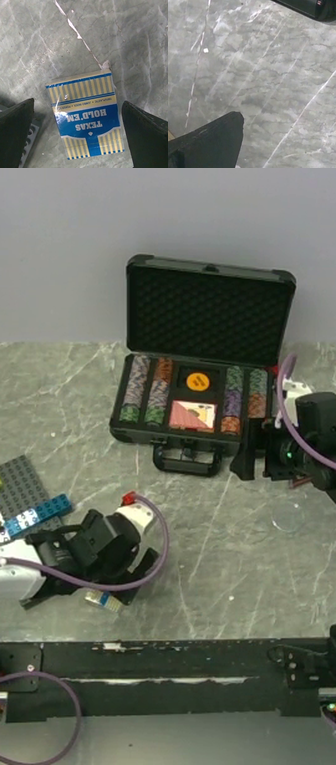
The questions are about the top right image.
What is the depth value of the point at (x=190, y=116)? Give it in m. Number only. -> 0.385
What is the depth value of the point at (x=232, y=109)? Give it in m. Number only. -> 0.349
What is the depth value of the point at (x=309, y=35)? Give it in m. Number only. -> 0.287
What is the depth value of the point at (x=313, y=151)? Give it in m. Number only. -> 0.295
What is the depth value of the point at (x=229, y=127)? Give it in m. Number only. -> 0.138
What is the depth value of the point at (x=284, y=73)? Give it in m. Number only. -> 0.307
